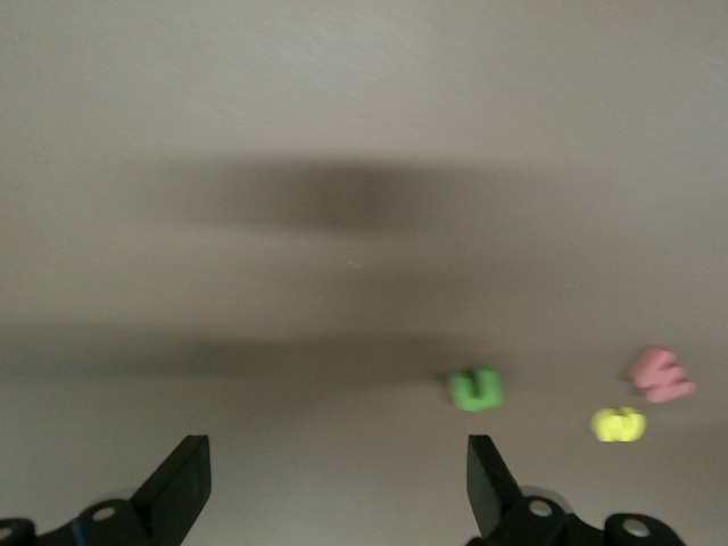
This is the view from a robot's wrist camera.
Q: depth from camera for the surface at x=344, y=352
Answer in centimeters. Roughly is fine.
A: Close to 24 cm.
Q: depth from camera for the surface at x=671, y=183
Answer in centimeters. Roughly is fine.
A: Close to 22 cm.
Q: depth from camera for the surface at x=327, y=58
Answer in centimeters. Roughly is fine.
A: Close to 19 cm.
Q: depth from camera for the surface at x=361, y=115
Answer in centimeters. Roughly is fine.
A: Close to 20 cm.
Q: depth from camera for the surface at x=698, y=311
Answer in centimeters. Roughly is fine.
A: Close to 25 cm.
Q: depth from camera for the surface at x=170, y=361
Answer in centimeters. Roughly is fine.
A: Close to 23 cm.
